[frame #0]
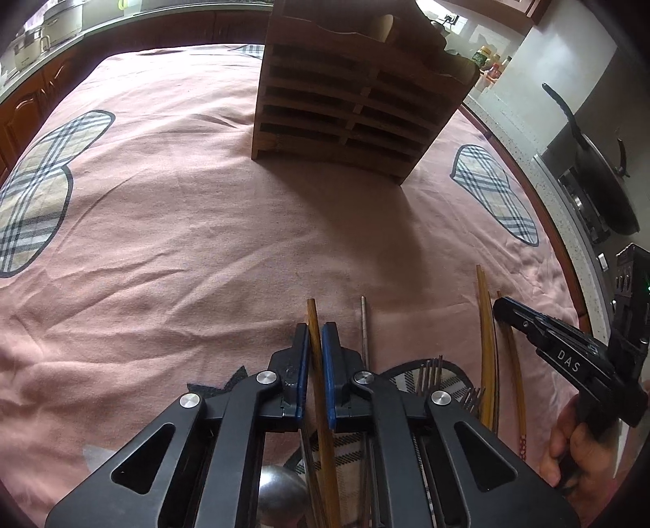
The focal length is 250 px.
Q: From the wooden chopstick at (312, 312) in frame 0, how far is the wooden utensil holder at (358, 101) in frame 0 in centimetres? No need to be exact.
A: That's roughly 14 cm.
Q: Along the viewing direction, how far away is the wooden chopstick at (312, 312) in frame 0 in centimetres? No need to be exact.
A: About 13 cm.
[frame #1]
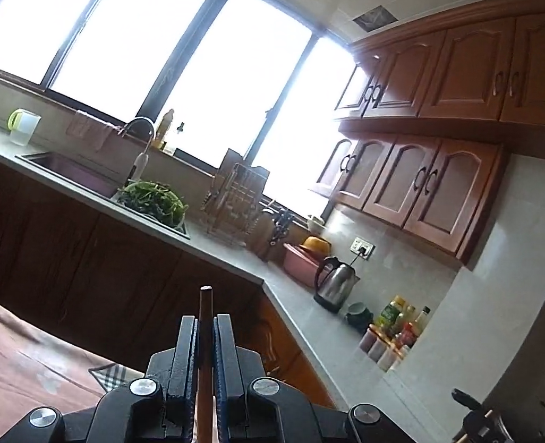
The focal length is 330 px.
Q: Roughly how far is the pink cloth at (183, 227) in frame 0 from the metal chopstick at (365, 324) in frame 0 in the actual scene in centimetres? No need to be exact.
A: It's about 12 cm.
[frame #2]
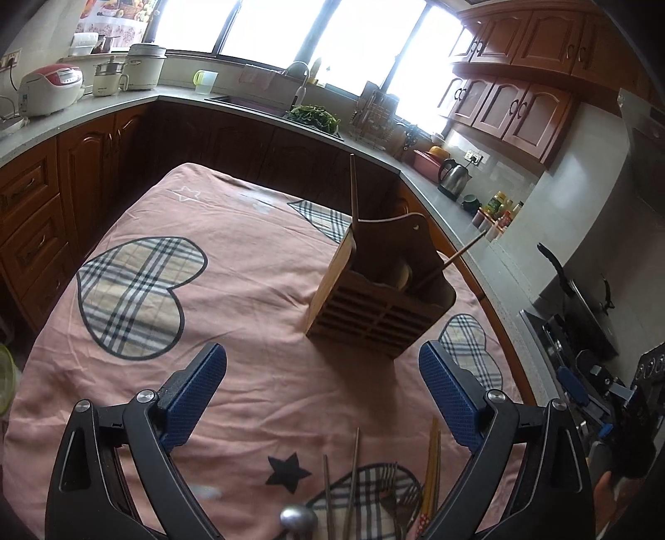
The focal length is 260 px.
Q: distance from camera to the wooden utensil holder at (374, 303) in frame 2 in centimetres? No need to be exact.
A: About 29 cm from the camera.
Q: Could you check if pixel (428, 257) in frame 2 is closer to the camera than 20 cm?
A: No
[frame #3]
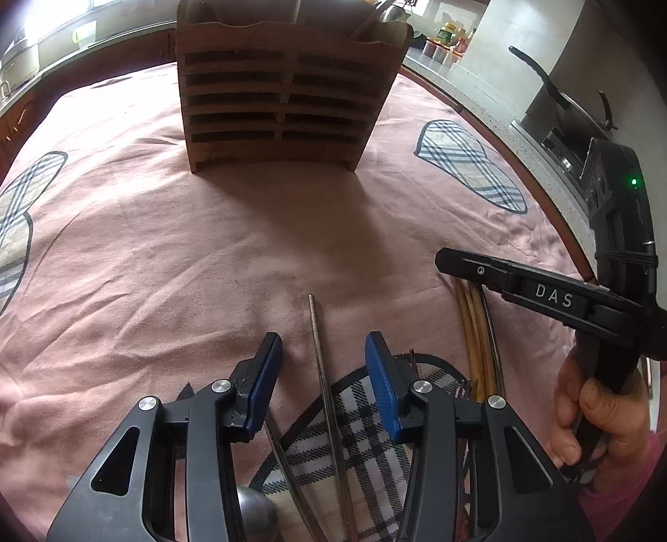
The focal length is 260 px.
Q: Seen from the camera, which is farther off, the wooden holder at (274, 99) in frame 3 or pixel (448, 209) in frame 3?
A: Pixel (448, 209) in frame 3 is more distant.
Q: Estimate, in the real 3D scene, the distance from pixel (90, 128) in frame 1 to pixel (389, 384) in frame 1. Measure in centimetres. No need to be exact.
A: ~177 cm
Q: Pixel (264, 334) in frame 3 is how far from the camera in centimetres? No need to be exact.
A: Around 13 cm.
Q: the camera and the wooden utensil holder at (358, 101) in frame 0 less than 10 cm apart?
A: No
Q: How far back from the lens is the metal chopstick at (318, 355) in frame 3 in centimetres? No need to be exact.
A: It's about 13 cm away.
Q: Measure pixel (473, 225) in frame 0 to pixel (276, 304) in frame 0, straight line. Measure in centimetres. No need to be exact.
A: roughly 22 cm
